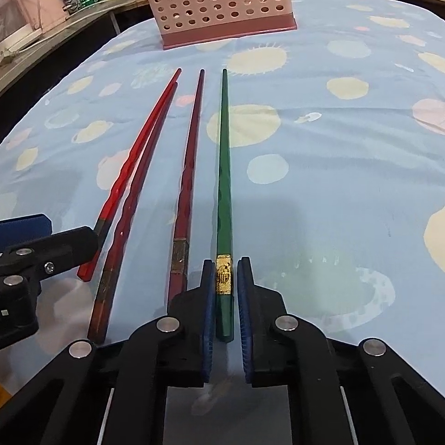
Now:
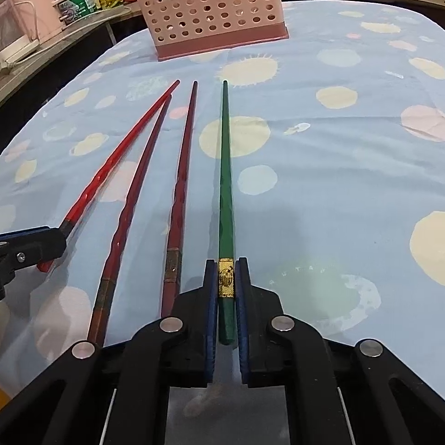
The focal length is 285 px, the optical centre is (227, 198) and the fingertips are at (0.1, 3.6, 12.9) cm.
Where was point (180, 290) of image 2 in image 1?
[187, 282]
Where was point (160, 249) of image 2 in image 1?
[166, 239]
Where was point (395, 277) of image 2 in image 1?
[409, 271]
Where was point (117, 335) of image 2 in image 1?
[120, 328]
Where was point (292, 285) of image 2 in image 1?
[304, 278]
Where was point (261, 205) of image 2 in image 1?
[270, 194]
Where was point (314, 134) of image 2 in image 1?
[325, 124]
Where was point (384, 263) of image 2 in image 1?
[398, 256]
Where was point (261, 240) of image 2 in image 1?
[272, 230]
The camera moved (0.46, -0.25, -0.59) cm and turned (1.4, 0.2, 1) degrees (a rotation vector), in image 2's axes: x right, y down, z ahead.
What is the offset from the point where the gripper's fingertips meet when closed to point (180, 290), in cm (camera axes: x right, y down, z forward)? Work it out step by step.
Match in image 1: (187, 282)
Lens distortion: small
With the camera's turn undone = (187, 282) rotated by (-1.4, -0.2, -1) degrees = (187, 290)
Shift in x = 187 − 180 = 7 px, too small to triangulate
Estimated depth ≈ 13.6 cm
Right of the camera ≈ -2.4 cm
Down from the camera ≈ 4.6 cm
From the fingertips = (right, down, depth) − fingertips = (-2.4, 4.6, 13.6) − (0.1, 3.6, 12.9) = (-2.5, 1.0, 0.7) cm
Between the fingers? maybe
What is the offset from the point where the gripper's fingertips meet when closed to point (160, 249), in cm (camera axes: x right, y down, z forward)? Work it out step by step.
Match in image 1: (166, 239)
Lens distortion: small
With the camera's turn undone = (166, 239) rotated by (-1.4, -0.2, -1) degrees = (166, 247)
Shift in x = 166 − 160 = 6 px, too small to triangulate
Estimated depth ≈ 15.5 cm
Right of the camera ≈ -3.8 cm
Down from the camera ≈ 2.9 cm
From the fingertips = (right, down, depth) − fingertips = (-3.8, 2.9, 15.5) − (0.1, 3.6, 12.9) = (-3.9, -0.7, 2.6) cm
Between the fingers? no
